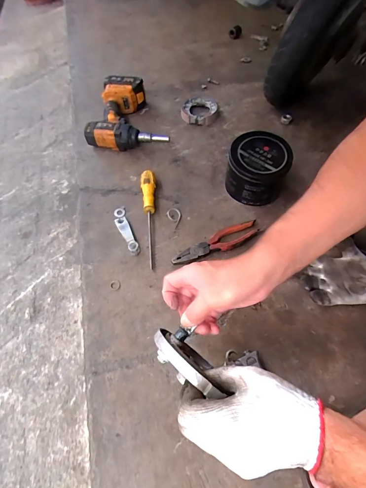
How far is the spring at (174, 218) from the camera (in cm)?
59.3
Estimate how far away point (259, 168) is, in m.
0.562
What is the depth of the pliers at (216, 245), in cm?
55.9
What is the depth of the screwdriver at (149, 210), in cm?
59.2
